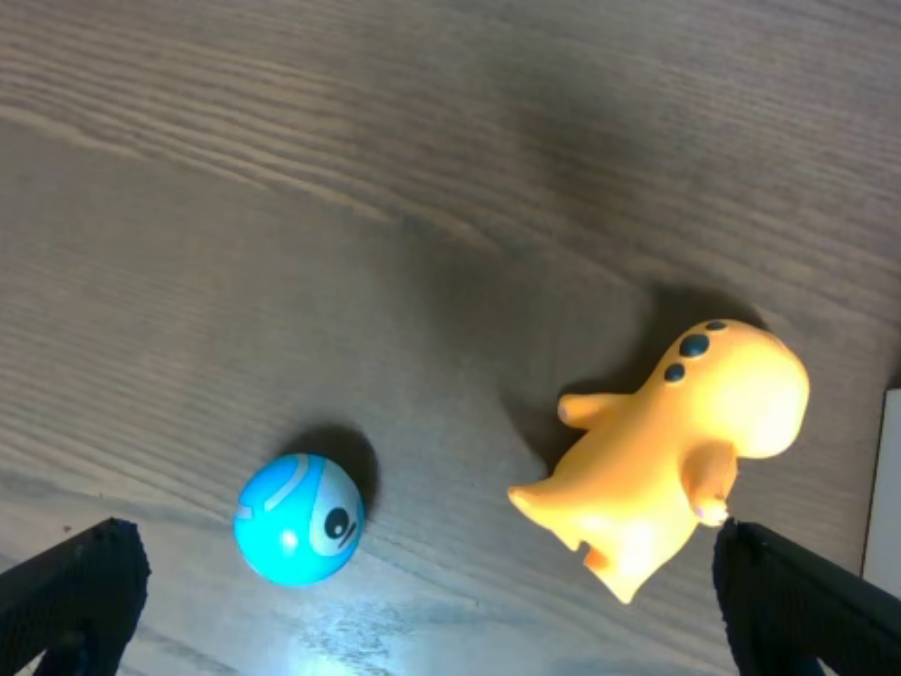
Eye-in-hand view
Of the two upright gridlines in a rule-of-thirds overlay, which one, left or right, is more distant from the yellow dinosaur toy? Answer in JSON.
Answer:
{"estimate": "left"}
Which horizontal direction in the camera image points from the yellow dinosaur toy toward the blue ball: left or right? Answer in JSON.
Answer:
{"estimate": "left"}
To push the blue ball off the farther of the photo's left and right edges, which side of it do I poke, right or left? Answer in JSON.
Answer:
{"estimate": "left"}
